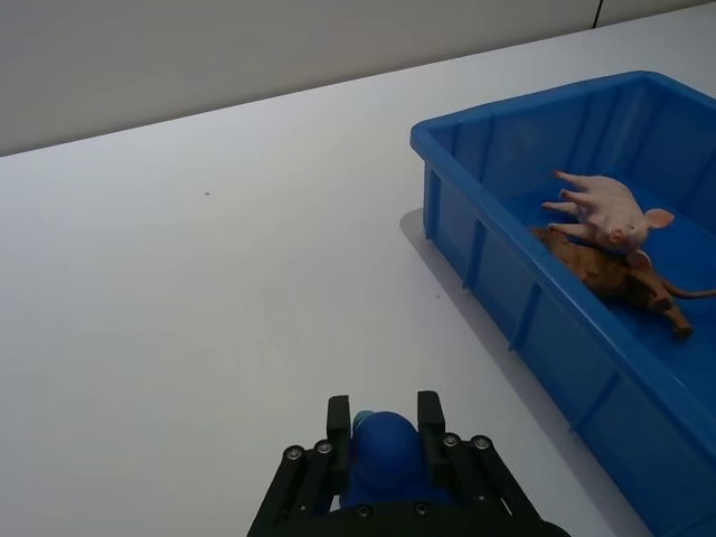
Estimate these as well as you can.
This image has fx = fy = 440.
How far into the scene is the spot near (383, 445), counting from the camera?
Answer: 15.5 centimeters
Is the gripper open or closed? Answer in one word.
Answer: Closed
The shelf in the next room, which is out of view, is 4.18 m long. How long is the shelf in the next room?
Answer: 4.18 m
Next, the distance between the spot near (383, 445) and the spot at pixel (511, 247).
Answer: 9.2 centimeters
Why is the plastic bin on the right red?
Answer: The plastic bin on the right is actually blue, not red.
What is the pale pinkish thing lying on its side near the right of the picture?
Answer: A toy pig
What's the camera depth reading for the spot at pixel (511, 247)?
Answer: 18.0 centimeters
